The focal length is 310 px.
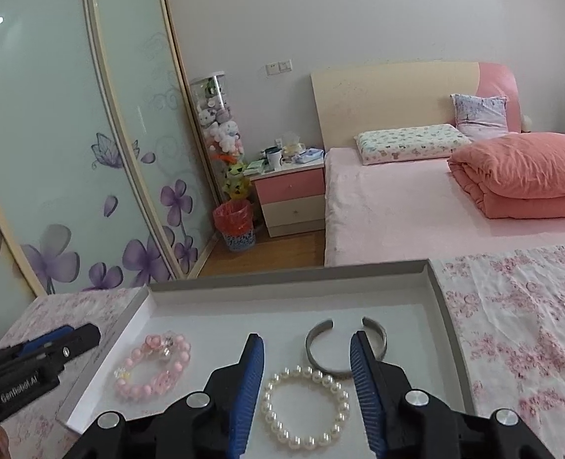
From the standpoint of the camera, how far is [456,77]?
1635mm

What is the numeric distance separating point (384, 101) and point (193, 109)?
1329 millimetres

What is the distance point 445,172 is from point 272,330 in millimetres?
1364

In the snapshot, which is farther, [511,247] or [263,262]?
[263,262]

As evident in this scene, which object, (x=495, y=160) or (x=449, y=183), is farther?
(x=449, y=183)

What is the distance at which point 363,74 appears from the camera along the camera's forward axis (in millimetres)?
1769

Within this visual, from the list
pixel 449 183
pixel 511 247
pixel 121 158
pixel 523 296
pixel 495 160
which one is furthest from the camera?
pixel 121 158

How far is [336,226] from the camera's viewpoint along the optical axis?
3.570 ft

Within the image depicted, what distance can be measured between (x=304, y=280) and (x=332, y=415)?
5.61 inches

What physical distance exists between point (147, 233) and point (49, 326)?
3.862ft

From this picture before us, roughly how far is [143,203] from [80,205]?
1.402 feet

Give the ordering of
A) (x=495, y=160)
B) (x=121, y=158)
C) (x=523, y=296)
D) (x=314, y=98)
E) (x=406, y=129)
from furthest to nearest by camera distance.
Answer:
1. (x=314, y=98)
2. (x=406, y=129)
3. (x=121, y=158)
4. (x=495, y=160)
5. (x=523, y=296)

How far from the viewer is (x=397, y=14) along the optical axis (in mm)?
1576

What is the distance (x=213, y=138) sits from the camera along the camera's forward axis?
197.9cm

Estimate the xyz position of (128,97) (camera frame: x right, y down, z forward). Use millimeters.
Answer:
(-832, -723, 1388)

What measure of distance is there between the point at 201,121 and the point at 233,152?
311 millimetres

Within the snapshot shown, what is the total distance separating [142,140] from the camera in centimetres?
151.1

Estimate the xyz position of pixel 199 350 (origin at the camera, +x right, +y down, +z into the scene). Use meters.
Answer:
(-0.082, 0.115, 0.272)

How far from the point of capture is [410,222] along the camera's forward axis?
994mm

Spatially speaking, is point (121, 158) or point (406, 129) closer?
point (121, 158)

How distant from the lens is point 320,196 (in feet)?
6.178

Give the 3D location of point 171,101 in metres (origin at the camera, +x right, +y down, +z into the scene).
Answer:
(-0.747, -0.867, 1.830)

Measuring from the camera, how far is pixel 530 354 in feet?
0.553
